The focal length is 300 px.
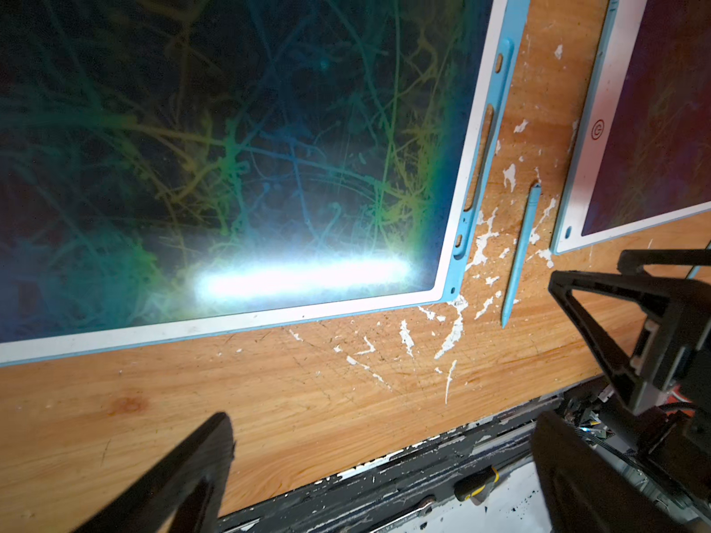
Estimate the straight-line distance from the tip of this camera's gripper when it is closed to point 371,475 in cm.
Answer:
23.6

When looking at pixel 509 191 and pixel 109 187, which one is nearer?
pixel 109 187

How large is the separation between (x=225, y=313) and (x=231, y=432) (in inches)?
2.84

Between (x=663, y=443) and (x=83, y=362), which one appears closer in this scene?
(x=83, y=362)

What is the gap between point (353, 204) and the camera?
0.163 meters

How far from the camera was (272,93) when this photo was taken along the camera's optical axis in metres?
0.130

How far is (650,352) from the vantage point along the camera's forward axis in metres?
0.146

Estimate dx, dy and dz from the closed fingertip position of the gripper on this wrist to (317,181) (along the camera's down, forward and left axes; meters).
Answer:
(-0.089, 0.056, 0.027)

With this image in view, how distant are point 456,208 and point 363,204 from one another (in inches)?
2.54

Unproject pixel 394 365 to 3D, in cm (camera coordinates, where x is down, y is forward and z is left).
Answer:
(7.2, 23.3, -3.1)

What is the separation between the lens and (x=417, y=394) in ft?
0.843

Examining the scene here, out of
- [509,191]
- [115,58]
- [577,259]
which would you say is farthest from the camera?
[577,259]

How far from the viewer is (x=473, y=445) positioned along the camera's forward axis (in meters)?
0.338

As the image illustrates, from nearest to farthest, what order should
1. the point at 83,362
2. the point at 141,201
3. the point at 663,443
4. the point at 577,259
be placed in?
the point at 141,201, the point at 83,362, the point at 577,259, the point at 663,443

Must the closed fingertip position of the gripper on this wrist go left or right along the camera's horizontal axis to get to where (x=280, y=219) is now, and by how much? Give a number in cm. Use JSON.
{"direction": "left", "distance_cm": 4.5}

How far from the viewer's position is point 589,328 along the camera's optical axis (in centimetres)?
18.8

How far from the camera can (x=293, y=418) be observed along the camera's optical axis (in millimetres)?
218

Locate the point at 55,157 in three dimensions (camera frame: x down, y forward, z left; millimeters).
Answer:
(-38, 118, 109)

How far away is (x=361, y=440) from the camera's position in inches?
10.07

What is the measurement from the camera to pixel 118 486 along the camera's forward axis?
19.1cm

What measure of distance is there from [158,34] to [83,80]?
3.0 centimetres

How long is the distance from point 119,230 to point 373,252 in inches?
4.71

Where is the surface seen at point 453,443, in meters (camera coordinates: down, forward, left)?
(0.179, 0.319, -0.107)

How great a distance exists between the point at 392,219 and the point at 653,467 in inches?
18.39

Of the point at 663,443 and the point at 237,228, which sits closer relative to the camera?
the point at 237,228

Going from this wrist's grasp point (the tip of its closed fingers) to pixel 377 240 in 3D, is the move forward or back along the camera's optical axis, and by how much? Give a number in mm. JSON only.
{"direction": "forward", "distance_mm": 81}
